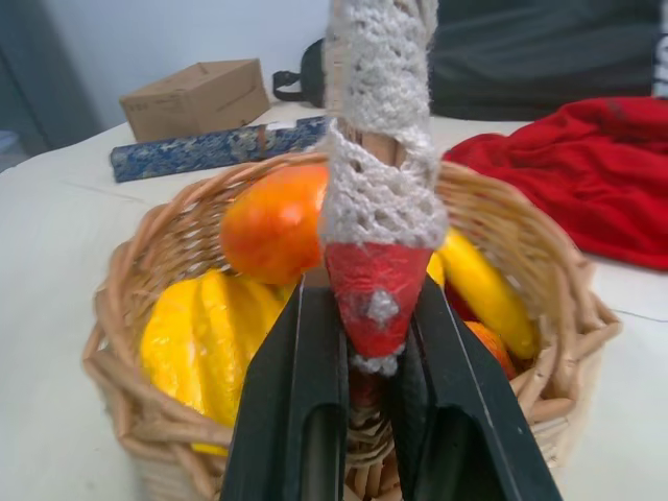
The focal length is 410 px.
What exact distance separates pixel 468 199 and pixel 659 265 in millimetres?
164

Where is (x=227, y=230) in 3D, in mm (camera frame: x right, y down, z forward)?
(-47, -9, 191)

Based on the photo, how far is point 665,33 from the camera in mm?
450

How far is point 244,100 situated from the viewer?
0.68m

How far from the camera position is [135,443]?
124 mm

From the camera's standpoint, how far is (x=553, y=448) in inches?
5.21

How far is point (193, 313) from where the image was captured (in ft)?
0.58

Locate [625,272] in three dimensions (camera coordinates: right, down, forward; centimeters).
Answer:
(21.1, 1.6, 28.7)

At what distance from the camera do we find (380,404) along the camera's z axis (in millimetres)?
73

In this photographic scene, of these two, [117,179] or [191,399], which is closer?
[191,399]

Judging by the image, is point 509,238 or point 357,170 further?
point 509,238

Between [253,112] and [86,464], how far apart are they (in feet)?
1.99

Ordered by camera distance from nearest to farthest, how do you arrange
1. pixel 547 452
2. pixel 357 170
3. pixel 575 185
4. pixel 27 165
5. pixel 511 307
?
1. pixel 357 170
2. pixel 547 452
3. pixel 511 307
4. pixel 575 185
5. pixel 27 165

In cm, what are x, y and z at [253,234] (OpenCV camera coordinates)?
(-3.3, -0.7, 18.0)

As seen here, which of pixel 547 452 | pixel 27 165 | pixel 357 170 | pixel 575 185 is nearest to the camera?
pixel 357 170

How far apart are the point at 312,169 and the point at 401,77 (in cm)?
13.3

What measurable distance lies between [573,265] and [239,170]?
0.577 ft

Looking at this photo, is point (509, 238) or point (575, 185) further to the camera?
point (575, 185)

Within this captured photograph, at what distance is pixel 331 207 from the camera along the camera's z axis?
0.06 meters

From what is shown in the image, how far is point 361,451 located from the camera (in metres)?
0.08

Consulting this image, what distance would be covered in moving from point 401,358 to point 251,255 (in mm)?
127

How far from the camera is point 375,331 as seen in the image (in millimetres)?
63

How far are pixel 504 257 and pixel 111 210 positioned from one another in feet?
1.45
